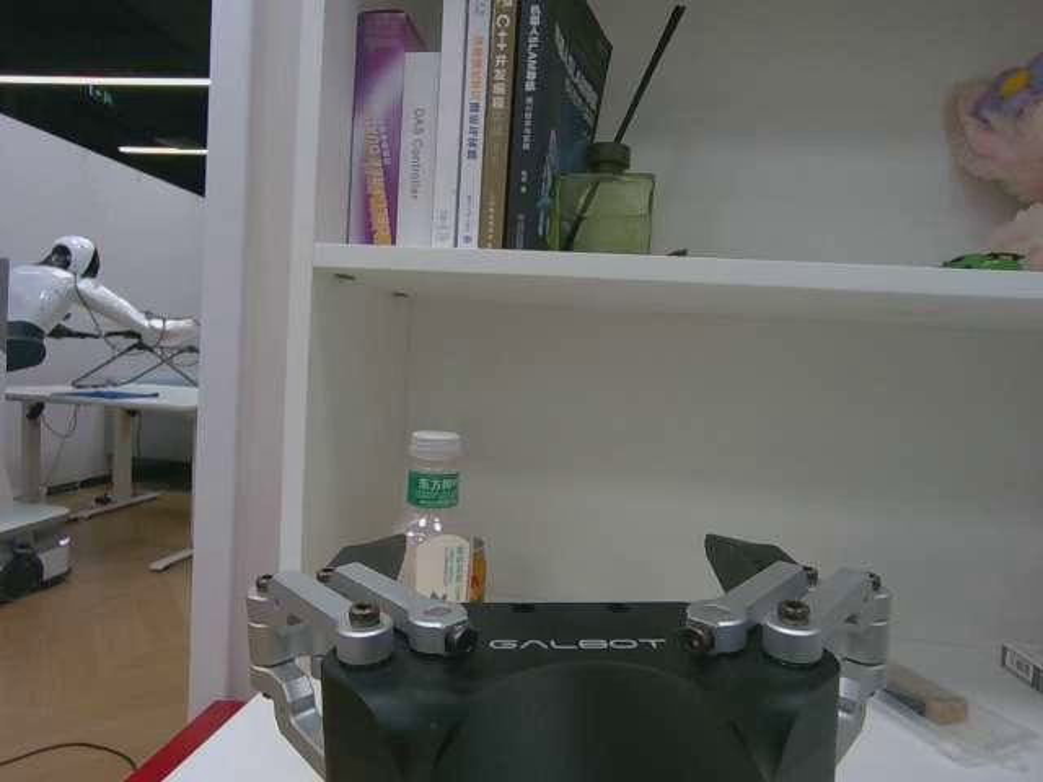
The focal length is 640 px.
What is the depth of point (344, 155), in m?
0.53
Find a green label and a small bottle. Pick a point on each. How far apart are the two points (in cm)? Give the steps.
Green label: pixel (432, 489), depth ≈ 49.9 cm
Small bottle: pixel (607, 194), depth ≈ 56.1 cm
Gap in the image plane ≈ 28.8 cm
Depth gap = 56.1 - 49.9 = 6.2 cm
Total distance = sqrt(gap in the image plane^2 + depth gap^2) = sqrt(28.8^2 + 6.2^2) = 29.5 cm
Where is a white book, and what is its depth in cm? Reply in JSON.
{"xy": [421, 64], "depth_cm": 52.7}
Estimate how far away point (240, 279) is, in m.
0.76
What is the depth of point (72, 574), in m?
2.71
